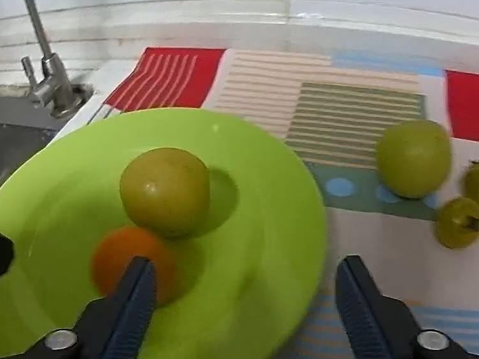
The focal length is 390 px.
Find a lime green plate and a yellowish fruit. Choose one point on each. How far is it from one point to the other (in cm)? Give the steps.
Lime green plate: at (252, 267), depth ≈ 19.6 cm
Yellowish fruit: at (164, 190), depth ≈ 19.9 cm
Gap across the image ≈ 6.0 cm
Depth gap = 19.9 − 19.6 = 0.3 cm
Straight-line distance = √(gap across the image² + depth gap²) = √(6.0² + 0.3²) = 6.0 cm
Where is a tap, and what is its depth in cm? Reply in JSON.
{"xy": [57, 91], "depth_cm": 36.3}
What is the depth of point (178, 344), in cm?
16.7
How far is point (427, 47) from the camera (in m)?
0.322
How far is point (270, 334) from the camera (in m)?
0.160
